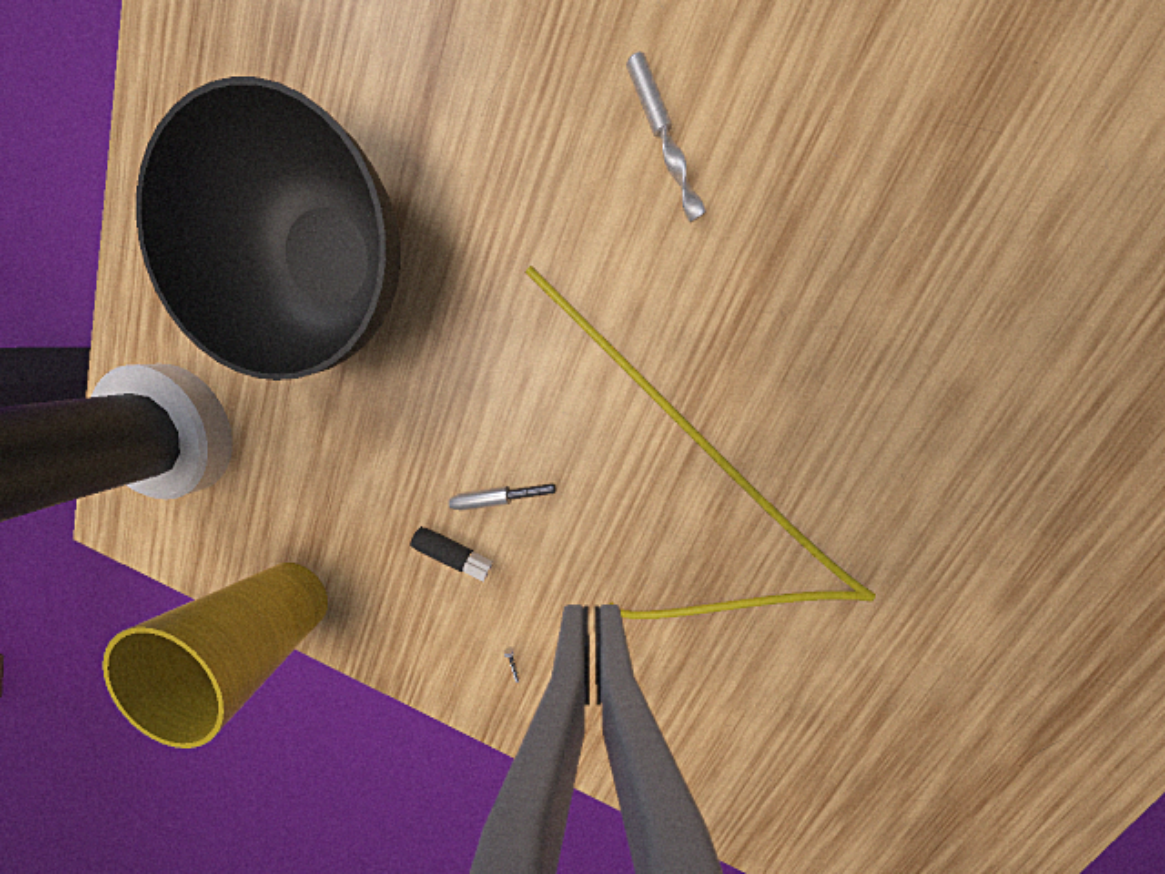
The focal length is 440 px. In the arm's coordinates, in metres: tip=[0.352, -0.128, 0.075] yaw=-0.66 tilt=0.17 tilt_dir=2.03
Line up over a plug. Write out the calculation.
Plug: at (497, 496)
Going straight down, the gripper lands at: (620, 501)
Error right in the image ≈ -0.073 m
Error up in the image ≈ 0.006 m
Image right, in the arm's axes = (cos(yaw), sin(yaw)) = (cos(-0.66), sin(-0.66)) = (0.790, -0.613)
Image up, in the arm's axes = (-sin(yaw), cos(yaw)) = (0.613, 0.790)
Move = error right × image right + error up × image up = -0.073 × (0.790, -0.613) + 0.006 × (0.613, 0.790) = (-0.054, 0.049) m
New position = tip + move = (0.352, -0.128) + (-0.054, 0.049) = (0.298, -0.079) m
Length of the move = √((-0.054)² + 0.049²) = 0.073 m
Lined up before the move (within 0.02 m)? 0.073 ≥ 0.02, so no
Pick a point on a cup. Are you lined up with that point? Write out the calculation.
Cup: at (226, 647)
Going straight down, the gripper lands at: (620, 501)
Error right in the image ≈ -0.205 m
Error up in the image ≈ -0.062 m
Image right, in the arm's axes = (cos(yaw), sin(yaw)) = (cos(-0.66), sin(-0.66)) = (0.790, -0.613)
Image up, in the arm's axes = (-sin(yaw), cos(yaw)) = (0.613, 0.790)
Move = error right × image right + error up × image up = -0.205 × (0.790, -0.613) + (-0.062) × (0.613, 0.790) = (-0.200, 0.077) m
New position = tip + move = (0.352, -0.128) + (-0.200, 0.077) = (0.152, -0.051) m
Length of the move = √((-0.200)² + 0.077²) = 0.214 m
Lined up (within 0.02 m)? 0.214 ≥ 0.02, so no
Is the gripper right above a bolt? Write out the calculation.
Bolt: at (510, 656)
Going straight down, the gripper lands at: (620, 501)
Error right in the image ≈ -0.072 m
Error up in the image ≈ -0.108 m
Image right, in the arm's axes = (cos(yaw), sin(yaw)) = (cos(-0.66), sin(-0.66)) = (0.790, -0.613)
Image up, in the arm's axes = (-sin(yaw), cos(yaw)) = (0.613, 0.790)
Move = error right × image right + error up × image up = -0.072 × (0.790, -0.613) + (-0.108) × (0.613, 0.790) = (-0.123, -0.041) m
New position = tip + move = (0.352, -0.128) + (-0.123, -0.041) = (0.229, -0.169) m
Length of the move = √((-0.123)² + (-0.041)²) = 0.130 m
Lined up (within 0.02 m)? 0.130 ≥ 0.02, so no
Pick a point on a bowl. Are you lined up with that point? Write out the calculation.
Bowl: at (266, 230)
Going straight down, the gripper lands at: (620, 501)
Error right in the image ≈ -0.206 m
Error up in the image ≈ 0.161 m
Image right, in the arm's axes = (cos(yaw), sin(yaw)) = (cos(-0.66), sin(-0.66)) = (0.790, -0.613)
Image up, in the arm's axes = (-sin(yaw), cos(yaw)) = (0.613, 0.790)
Move = error right × image right + error up × image up = -0.206 × (0.790, -0.613) + 0.161 × (0.613, 0.790) = (-0.064, 0.253) m
New position = tip + move = (0.352, -0.128) + (-0.064, 0.253) = (0.288, 0.125) m
Length of the move = √((-0.064)² + 0.253²) = 0.261 m
Lined up (within 0.02 m)? 0.261 ≥ 0.02, so no
